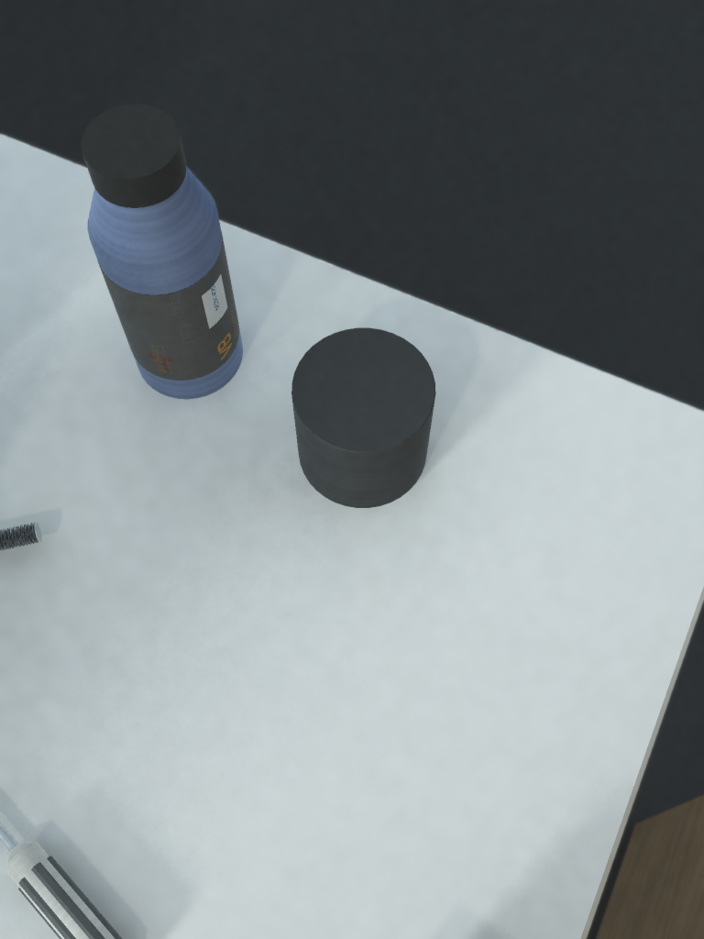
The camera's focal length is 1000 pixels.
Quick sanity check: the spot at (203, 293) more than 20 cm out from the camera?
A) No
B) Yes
B) Yes
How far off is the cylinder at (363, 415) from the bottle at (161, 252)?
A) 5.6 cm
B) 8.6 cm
B) 8.6 cm
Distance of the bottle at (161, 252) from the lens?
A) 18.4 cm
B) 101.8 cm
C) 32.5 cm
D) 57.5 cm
C) 32.5 cm
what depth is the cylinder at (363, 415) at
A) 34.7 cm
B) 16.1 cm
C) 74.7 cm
A) 34.7 cm
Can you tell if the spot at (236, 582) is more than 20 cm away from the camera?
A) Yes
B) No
A) Yes
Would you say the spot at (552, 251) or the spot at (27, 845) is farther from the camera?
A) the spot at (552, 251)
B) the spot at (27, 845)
A) the spot at (552, 251)
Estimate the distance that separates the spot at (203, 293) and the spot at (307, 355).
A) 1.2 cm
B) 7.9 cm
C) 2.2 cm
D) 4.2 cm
D) 4.2 cm
